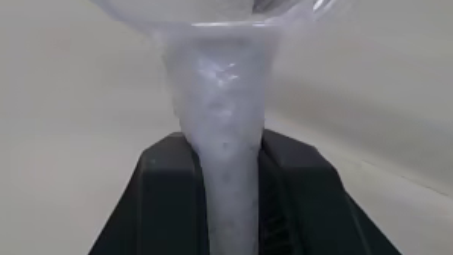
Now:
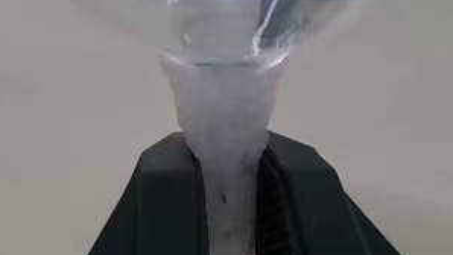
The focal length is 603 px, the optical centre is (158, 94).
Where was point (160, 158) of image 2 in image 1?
on the gripper
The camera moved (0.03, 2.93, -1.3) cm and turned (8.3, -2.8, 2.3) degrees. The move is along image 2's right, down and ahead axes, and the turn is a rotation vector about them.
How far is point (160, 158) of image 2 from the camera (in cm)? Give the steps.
In image 1: it moves with the camera, so can't triangulate
Estimated depth ≈ 8.1 cm
